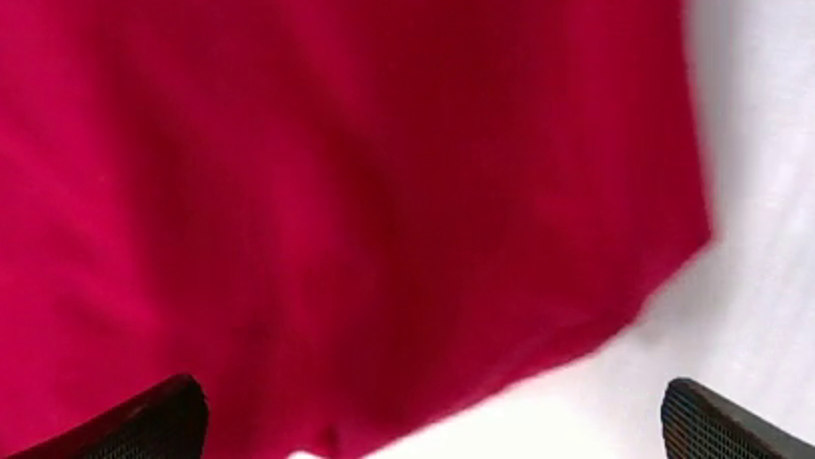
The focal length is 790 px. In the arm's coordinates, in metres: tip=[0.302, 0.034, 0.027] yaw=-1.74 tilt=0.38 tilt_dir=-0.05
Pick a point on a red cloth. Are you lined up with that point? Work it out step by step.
Red cloth: pixel (295, 109)
Where the gripper would land: (429, 377)
Error right in the picture ≈ -0.024 m
Error up in the picture ≈ 0.051 m
Picture right, in the arm's axes = (cos(yaw), sin(yaw)) = (cos(-1.74), sin(-1.74)) = (-0.168, -0.986)
Picture up, in the arm's axes = (-sin(yaw), cos(yaw)) = (0.986, -0.168)
Move = error right × picture right + error up × picture up = -0.024 × (-0.168, -0.986) + 0.051 × (0.986, -0.168) = (0.054, 0.015) m
Goal = tip + move = (0.302, 0.034) + (0.054, 0.015) = (0.356, 0.049) m
Length of the move = √(0.054² + 0.015²) = 0.056 m
Lined up (within 0.02 m)? 0.056 ≥ 0.02, so no
